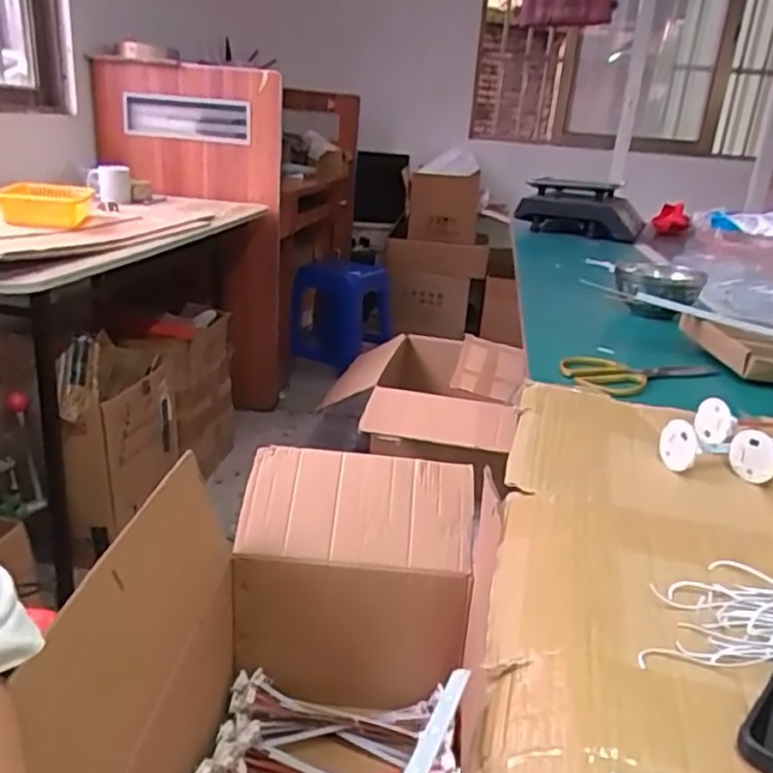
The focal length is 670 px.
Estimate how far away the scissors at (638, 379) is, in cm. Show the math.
Opposite edges: (559, 363), (713, 374)
Actual size parallel to the image plane ≈ 16.9 cm
Size in the image = √((713 − 559)² + (374 − 363)²) = 154 px
Depth = focal length × actual size ÷ size in the image = 670 × 16.9 ÷ 154 = 73.5 cm
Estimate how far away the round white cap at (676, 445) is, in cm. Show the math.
Opposite edges: (678, 418), (678, 473)
Actual size parallel to the image plane ≈ 4.2 cm
Size in the image = 473 − 418 = 55 px
Depth = focal length × actual size ÷ size in the image = 670 × 4.2 ÷ 55 = 51.2 cm
